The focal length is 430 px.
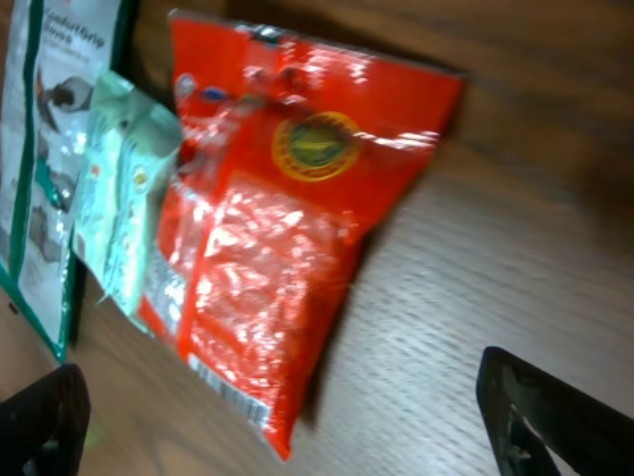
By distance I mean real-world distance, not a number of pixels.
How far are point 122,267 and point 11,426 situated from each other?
16.2cm

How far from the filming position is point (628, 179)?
0.406 feet

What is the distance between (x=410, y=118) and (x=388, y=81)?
14mm

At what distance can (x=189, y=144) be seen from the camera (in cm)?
17.1

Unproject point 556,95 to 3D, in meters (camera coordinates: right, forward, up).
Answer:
(0.068, 0.129, 0.040)

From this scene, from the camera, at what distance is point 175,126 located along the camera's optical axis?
0.654 ft

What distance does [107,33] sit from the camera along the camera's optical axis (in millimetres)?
215

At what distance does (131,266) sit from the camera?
21.1 cm

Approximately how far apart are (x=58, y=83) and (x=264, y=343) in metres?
0.20

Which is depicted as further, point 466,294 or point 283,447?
point 283,447

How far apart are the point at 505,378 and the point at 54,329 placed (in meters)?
0.31

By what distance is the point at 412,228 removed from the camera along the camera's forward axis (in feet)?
0.51

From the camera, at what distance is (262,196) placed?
0.14 m

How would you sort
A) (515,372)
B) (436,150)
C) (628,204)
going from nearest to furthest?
(515,372) < (628,204) < (436,150)

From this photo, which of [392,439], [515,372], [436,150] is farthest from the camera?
[392,439]

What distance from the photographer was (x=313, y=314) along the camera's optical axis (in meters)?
0.16

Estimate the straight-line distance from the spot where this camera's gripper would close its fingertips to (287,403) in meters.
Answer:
0.09

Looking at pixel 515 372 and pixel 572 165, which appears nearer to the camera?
pixel 515 372

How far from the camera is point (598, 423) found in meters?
0.07

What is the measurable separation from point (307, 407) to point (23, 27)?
0.938 ft

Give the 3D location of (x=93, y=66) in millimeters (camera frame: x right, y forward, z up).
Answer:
(-124, 223, 95)

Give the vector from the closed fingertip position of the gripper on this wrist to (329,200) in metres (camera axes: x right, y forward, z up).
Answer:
(0.014, 0.043, 0.046)

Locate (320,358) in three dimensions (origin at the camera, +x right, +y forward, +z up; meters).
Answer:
(0.001, 0.186, -0.052)

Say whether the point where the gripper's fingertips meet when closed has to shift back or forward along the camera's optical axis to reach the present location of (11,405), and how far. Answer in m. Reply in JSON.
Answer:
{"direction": "back", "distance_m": 0.027}

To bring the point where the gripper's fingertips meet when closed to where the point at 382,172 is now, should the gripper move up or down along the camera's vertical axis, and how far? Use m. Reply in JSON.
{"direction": "up", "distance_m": 0.055}

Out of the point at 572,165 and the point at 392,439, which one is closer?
the point at 572,165

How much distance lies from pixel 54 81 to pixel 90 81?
1.13 inches
